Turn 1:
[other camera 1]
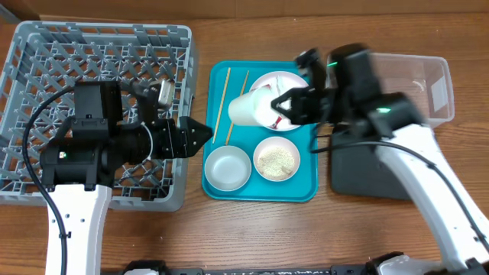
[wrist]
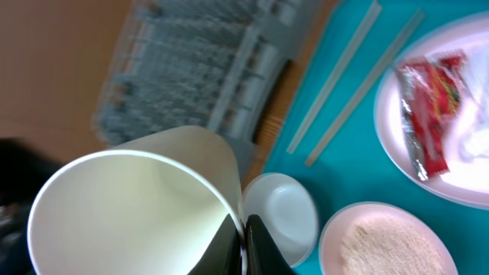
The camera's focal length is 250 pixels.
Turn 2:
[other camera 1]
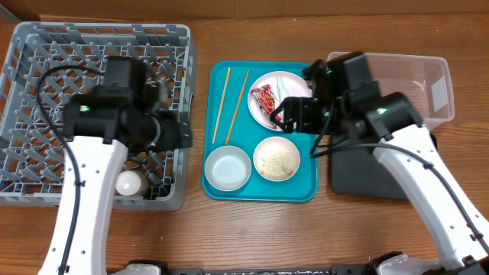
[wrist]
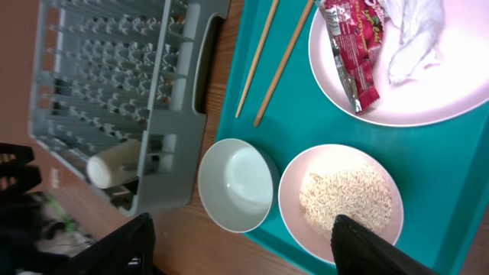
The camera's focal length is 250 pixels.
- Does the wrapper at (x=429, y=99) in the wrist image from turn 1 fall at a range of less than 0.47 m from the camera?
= yes
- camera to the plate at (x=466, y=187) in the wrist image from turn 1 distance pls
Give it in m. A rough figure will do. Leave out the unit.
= 0.24
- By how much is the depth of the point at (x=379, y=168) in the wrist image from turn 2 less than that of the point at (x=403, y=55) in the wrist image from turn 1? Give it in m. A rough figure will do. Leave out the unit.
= 0.07
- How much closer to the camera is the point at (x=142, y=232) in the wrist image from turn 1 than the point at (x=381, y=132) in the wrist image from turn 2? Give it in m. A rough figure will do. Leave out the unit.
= 0.13
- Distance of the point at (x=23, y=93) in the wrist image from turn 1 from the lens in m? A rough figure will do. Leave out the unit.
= 0.65
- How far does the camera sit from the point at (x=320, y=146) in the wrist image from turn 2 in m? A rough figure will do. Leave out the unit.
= 0.26
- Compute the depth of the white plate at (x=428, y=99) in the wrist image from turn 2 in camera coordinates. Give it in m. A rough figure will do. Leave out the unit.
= 0.24
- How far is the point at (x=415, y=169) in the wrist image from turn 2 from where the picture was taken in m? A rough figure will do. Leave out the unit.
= 0.25
